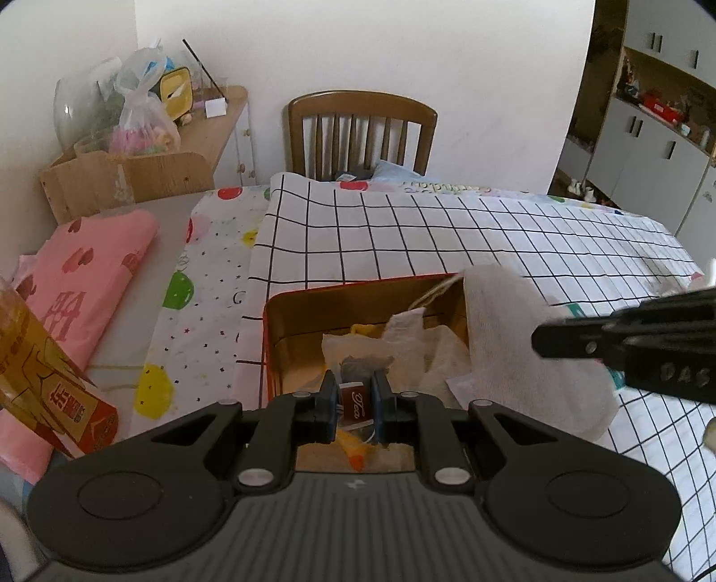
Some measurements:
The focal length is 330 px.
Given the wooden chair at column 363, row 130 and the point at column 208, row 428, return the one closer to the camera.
The point at column 208, row 428 sits closer.
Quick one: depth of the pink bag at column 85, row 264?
It's about 32.3 cm away.
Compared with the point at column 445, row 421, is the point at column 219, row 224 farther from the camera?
Yes
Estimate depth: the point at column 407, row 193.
Its depth is about 48.9 cm.
